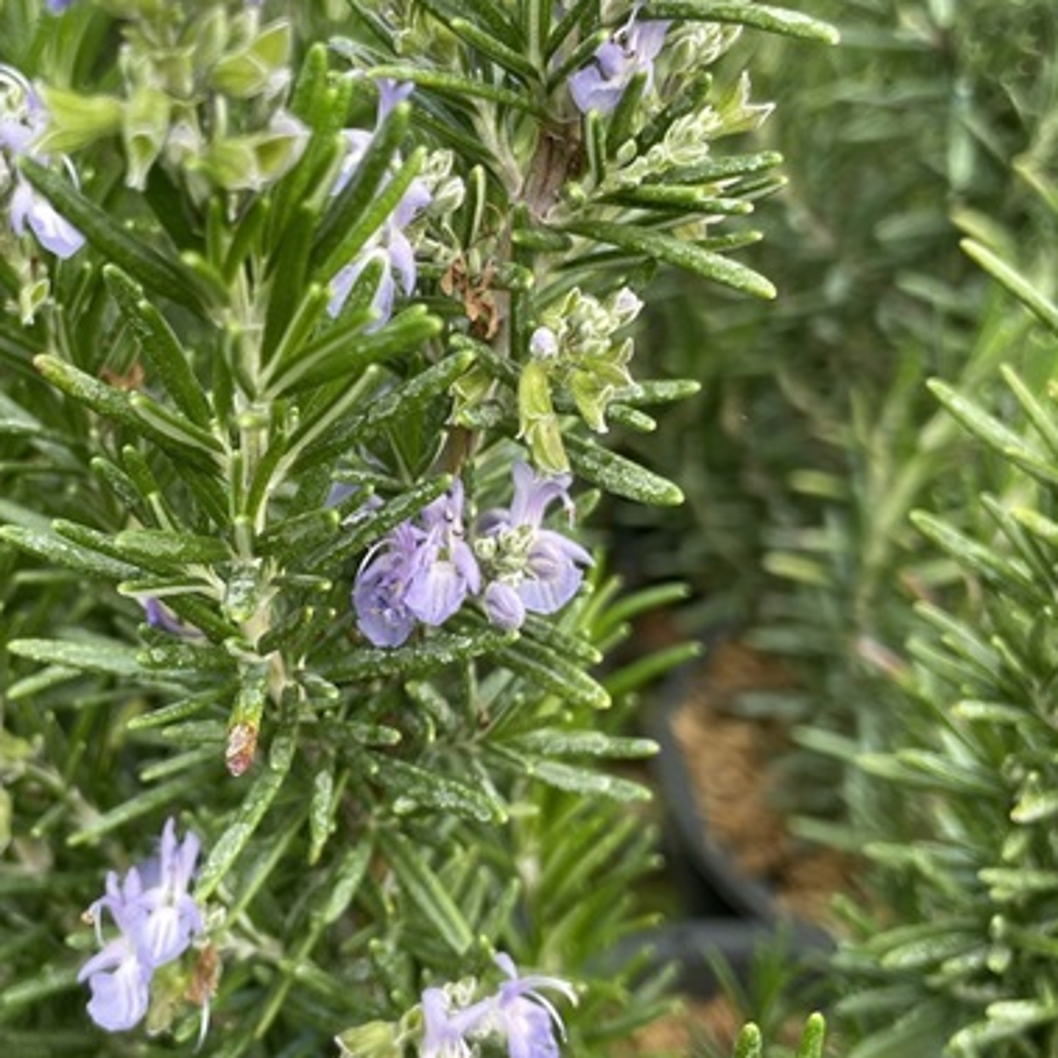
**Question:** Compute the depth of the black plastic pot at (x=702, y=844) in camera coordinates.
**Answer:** Approx. 62.1 cm.

